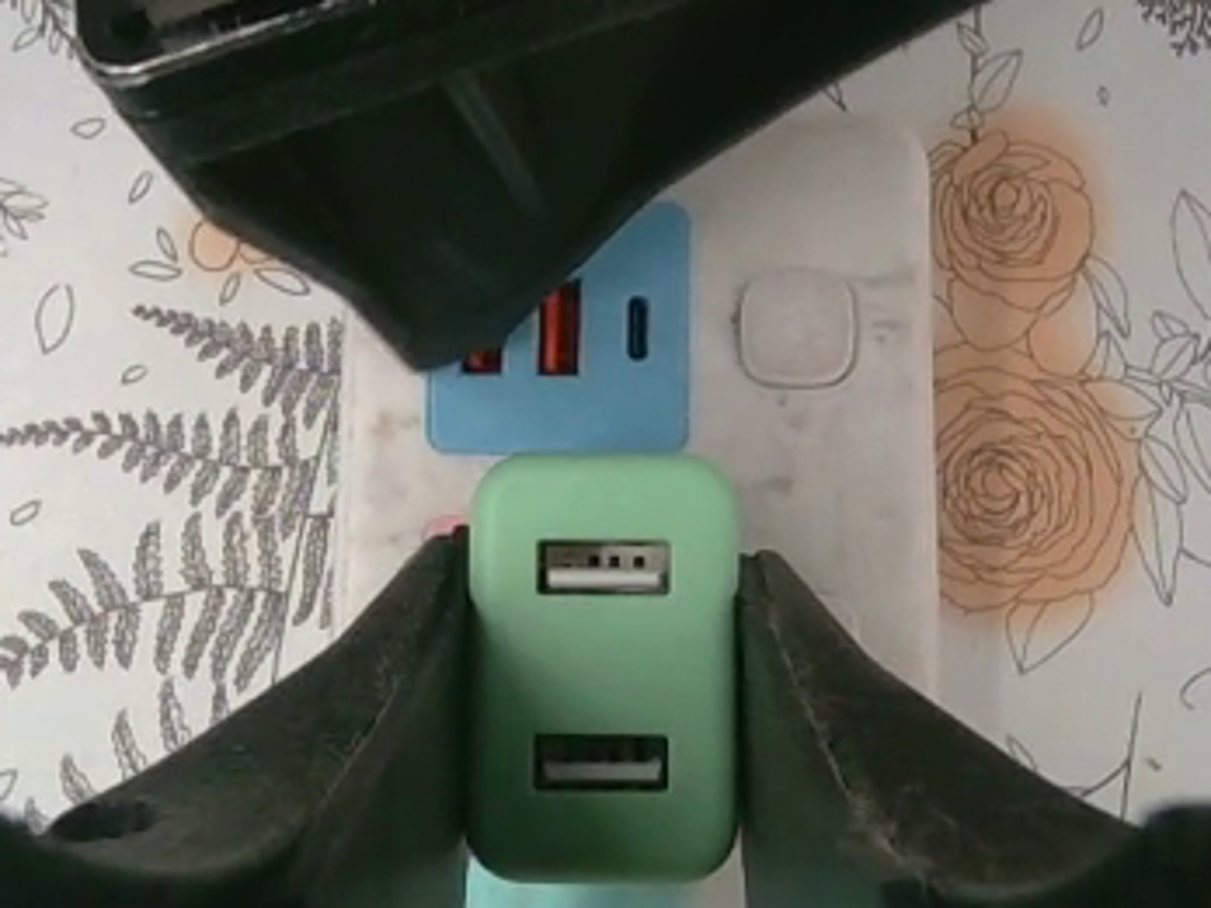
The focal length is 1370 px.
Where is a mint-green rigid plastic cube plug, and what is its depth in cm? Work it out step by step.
Pixel: (603, 756)
Opposite edges: (601, 878), (606, 457)
Span in pixels = sqrt((606 - 601)**2 + (878 - 457)**2) = 421 px
Actual span ~ 3.8 cm
Depth = focal length * actual span / span in pixels = 1370 * 3.8 / 421 = 12.4 cm
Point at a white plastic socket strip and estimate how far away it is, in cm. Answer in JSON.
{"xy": [857, 460], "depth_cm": 17.7}
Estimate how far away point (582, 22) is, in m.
0.097
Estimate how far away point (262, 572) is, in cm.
20.3
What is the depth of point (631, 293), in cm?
18.0
